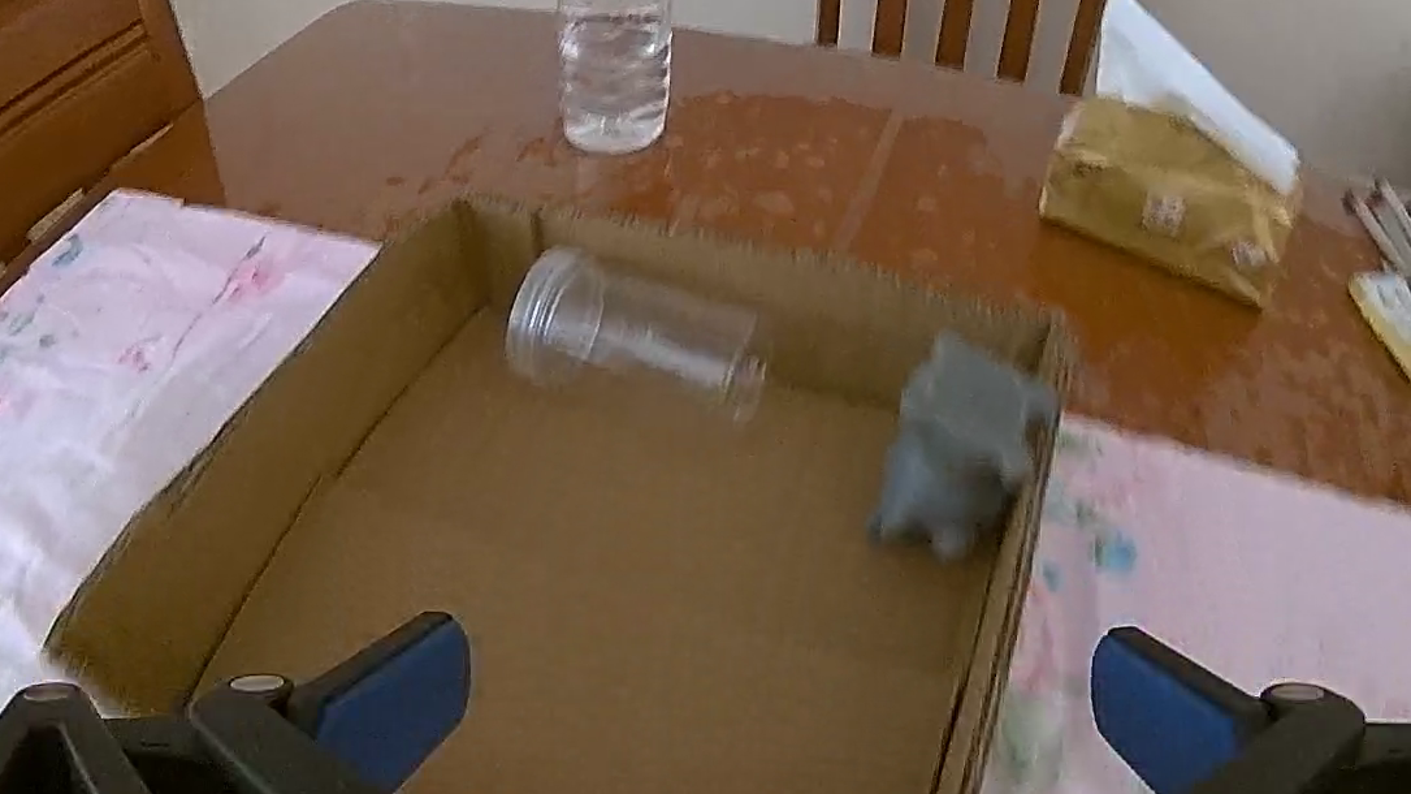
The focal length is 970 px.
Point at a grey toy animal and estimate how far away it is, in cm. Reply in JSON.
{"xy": [955, 443], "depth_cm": 29.1}
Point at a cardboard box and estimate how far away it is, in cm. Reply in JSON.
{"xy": [207, 475], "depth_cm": 27.2}
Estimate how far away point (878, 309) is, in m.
0.35
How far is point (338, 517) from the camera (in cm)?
32.5
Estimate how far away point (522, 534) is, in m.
0.33
